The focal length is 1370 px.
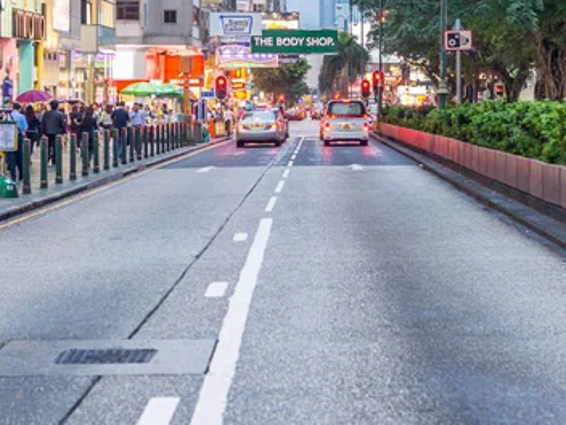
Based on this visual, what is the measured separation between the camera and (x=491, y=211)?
22012 mm

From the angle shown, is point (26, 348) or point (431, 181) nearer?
point (26, 348)

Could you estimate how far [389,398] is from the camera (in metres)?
7.80

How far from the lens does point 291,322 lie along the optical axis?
10596 mm

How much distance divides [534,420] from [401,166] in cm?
3083

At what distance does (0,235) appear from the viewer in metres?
18.5

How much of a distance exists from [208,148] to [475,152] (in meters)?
28.1

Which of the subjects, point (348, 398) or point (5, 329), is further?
point (5, 329)

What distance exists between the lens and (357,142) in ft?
192

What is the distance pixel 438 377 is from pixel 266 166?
30.4m

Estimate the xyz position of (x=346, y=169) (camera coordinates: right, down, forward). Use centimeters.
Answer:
(168, -113, 3622)

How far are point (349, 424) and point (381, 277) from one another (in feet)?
21.2

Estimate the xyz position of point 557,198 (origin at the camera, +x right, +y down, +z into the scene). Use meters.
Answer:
(3.83, -0.19, 19.08)

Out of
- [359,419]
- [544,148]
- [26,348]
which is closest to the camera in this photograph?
[359,419]

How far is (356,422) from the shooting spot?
717 cm

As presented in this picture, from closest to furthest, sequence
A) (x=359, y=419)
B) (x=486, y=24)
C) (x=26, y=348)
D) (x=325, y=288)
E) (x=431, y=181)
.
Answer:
(x=359, y=419)
(x=26, y=348)
(x=325, y=288)
(x=431, y=181)
(x=486, y=24)

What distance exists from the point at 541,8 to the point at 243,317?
34858mm

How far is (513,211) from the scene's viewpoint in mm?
20637

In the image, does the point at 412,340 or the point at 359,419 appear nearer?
the point at 359,419

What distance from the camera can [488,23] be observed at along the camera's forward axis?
5016cm

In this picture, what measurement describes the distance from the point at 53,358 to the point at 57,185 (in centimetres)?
1957

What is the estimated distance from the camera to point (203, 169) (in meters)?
37.2

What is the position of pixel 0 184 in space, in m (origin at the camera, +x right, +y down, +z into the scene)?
(-5.04, -0.50, 24.42)
